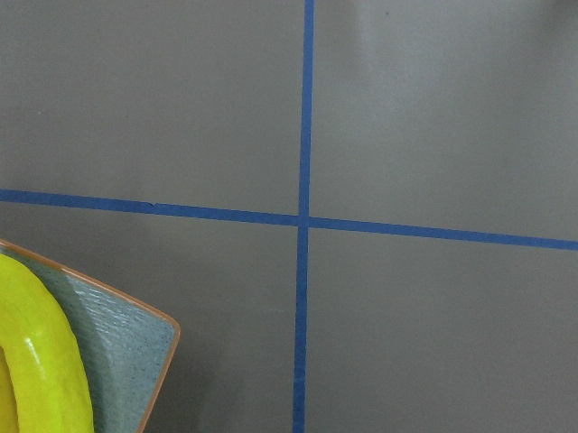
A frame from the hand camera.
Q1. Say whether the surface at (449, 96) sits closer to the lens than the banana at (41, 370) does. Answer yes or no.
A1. No

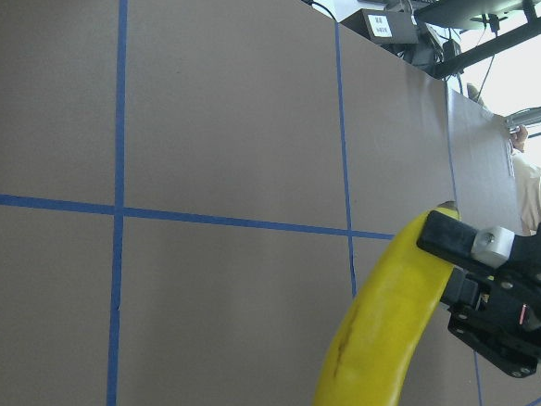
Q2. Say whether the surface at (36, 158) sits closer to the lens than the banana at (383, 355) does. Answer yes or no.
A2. No

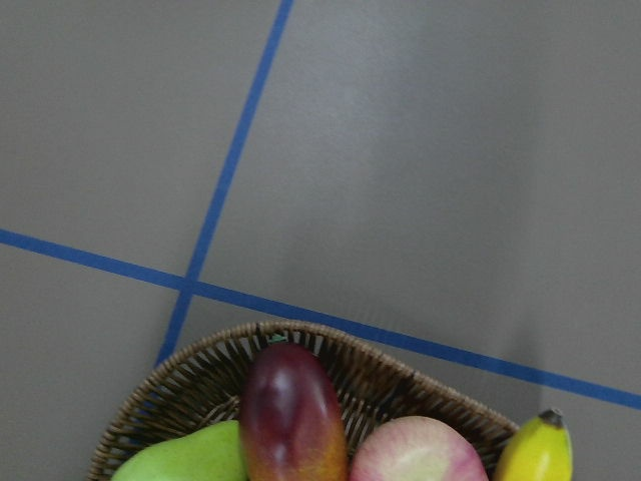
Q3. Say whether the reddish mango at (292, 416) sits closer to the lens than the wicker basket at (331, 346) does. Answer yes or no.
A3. Yes

